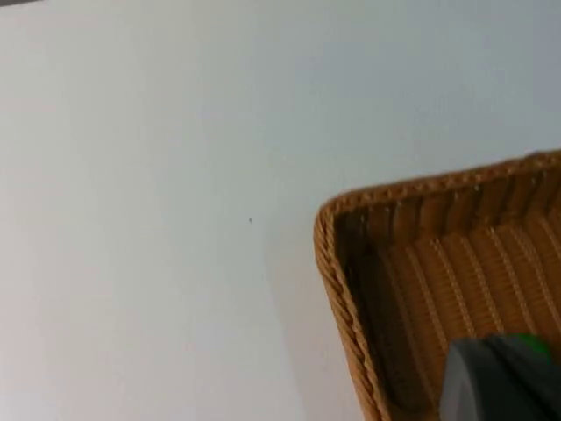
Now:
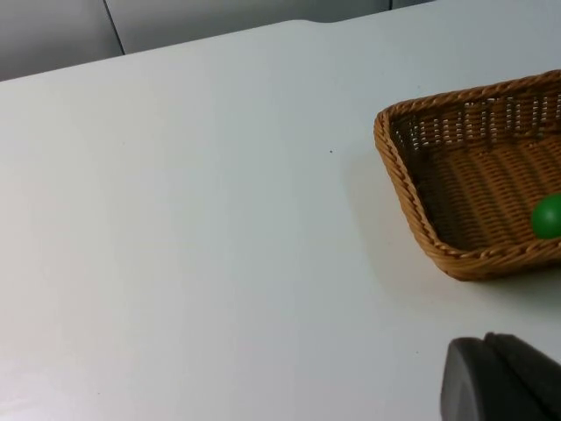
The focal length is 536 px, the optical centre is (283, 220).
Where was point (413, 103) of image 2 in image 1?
[363, 194]
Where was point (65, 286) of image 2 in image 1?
out of view
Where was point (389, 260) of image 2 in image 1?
[328, 400]
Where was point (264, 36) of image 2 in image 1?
[154, 6]
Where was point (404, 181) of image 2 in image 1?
[352, 327]
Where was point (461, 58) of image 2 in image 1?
[409, 77]
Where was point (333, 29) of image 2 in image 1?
[249, 5]
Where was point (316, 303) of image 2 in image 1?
out of view
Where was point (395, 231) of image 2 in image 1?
[334, 356]
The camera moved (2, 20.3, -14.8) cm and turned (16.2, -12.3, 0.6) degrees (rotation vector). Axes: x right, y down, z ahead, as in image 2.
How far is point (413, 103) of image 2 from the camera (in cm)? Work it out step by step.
Match in image 1: (363, 194)
Lens distortion: small
Corrected for the turn = (363, 194) rotated by (-16.2, 12.3, -0.6) degrees = (492, 350)
Disparity in y = 350 − 103 = 247 px
Pixels from centre = 350 − 220 = 130 px
Depth = (focal length × move down − pixels from centre × move ahead) ÷ disparity = (536 × 20.3 − 130 × (-14.8)) ÷ 247 = (10880.8 − (-1924)) ÷ 247 = 12804.8 ÷ 247 = 51.8 cm
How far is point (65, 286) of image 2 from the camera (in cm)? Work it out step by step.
Match in image 1: out of view, so can't triangulate
Depth by eye ≈ 50.5 cm
